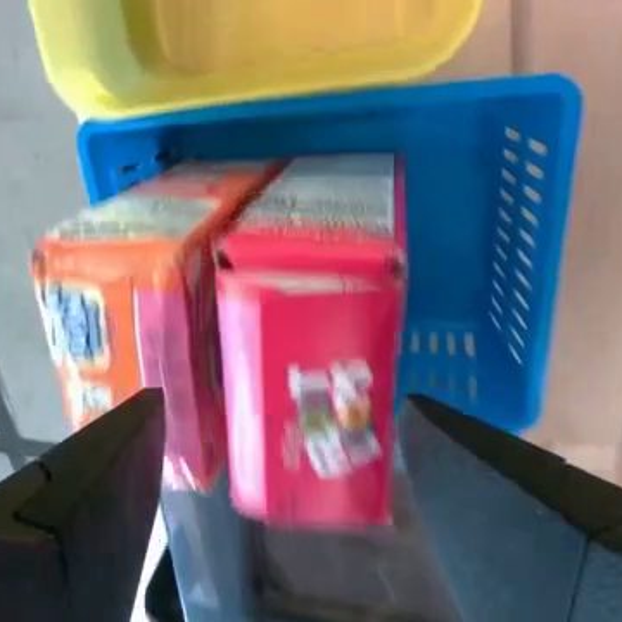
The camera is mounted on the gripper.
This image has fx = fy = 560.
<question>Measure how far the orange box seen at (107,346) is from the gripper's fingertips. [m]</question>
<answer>0.048 meters</answer>
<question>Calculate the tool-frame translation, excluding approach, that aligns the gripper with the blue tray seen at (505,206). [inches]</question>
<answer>3.4 inches to the right, then 1.0 inches up</answer>
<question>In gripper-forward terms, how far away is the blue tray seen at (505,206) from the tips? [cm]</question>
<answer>10.1 centimeters</answer>
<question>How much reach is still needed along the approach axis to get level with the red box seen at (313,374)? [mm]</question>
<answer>11 millimeters</answer>
